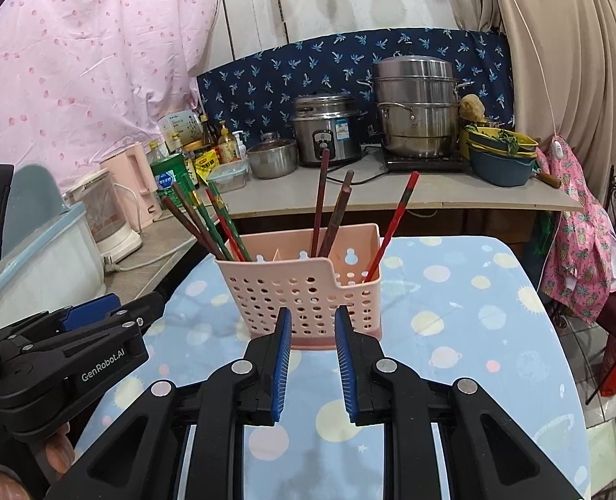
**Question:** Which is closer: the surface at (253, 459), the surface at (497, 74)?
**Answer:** The surface at (253, 459).

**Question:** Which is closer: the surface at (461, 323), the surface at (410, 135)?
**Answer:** The surface at (461, 323).

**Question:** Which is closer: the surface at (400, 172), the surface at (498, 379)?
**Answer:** The surface at (498, 379).

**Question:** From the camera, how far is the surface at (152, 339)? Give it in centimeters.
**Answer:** 39.2 centimetres.

